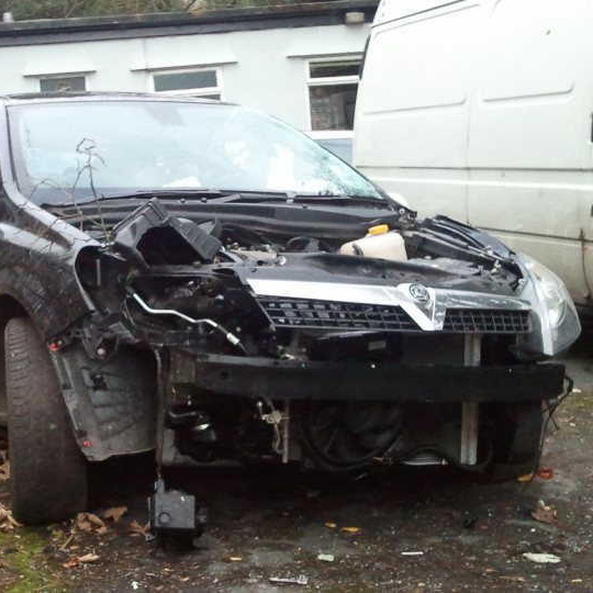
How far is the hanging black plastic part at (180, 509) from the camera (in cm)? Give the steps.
Edges: (159, 478), (159, 545)
Actual size ≈ 23.1 cm
Size in the image = 545 - 478 = 67 px
Focal length ≈ 1130 px
Depth = focal length * actual size / size in the image = 1130 * 23.1 / 67 = 389.6 cm
